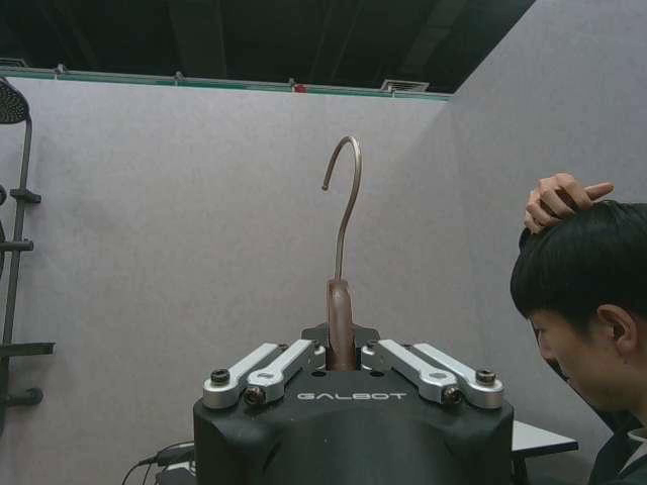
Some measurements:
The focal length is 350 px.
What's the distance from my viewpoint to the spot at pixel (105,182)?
1242 mm
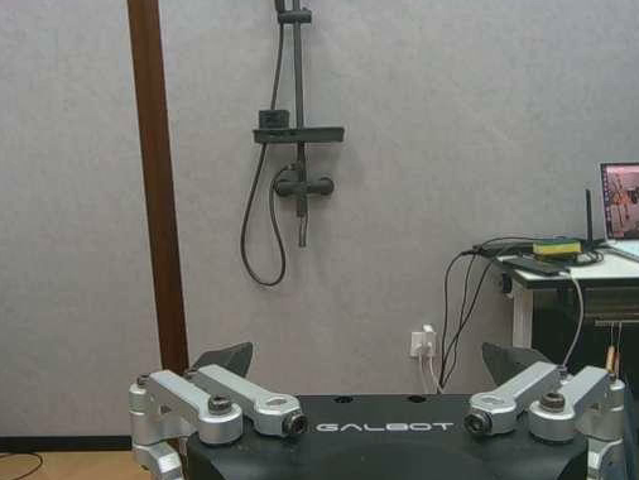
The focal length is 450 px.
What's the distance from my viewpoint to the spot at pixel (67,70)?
1332 mm
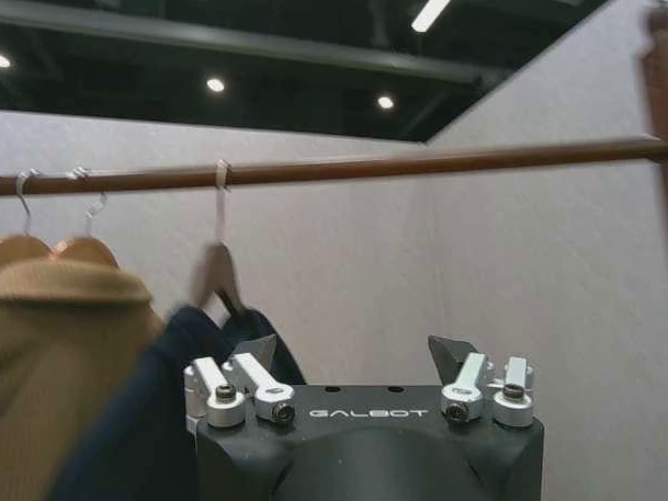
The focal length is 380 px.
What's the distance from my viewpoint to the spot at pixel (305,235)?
1227 mm
